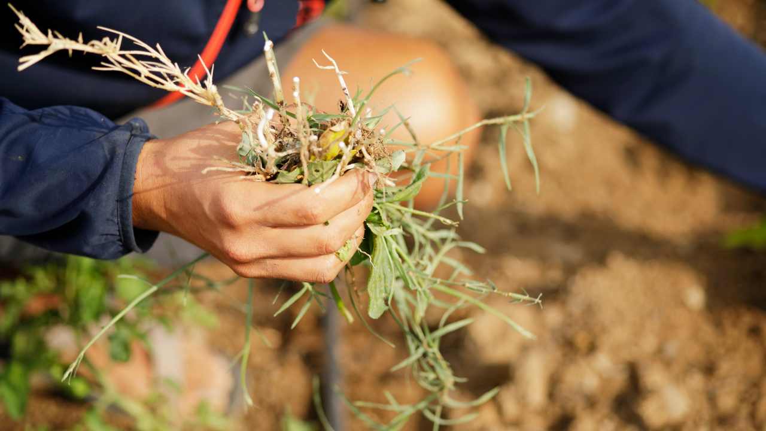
(1) Say whether the spot at pixel x=229, y=210 sits closer to the lens than the spot at pixel x=177, y=14 does.
1) Yes
2) No
Solution: 1)
(2) Please verify whether the lens is less than 200 mm from the jacket cuff at x=126, y=191.
1) No
2) Yes
Solution: 1)
(3) What's the camera's distance to the spot at pixel x=132, y=190?
1) 1136 mm
2) 561 mm
Solution: 2)
(4) Any idea how far the jacket cuff at x=126, y=191 is from the spot at pixel x=132, y=190?
Solution: 5 mm
(5) Camera-to-spot at pixel x=94, y=85 range?
1) 790 mm
2) 1343 mm
Solution: 1)
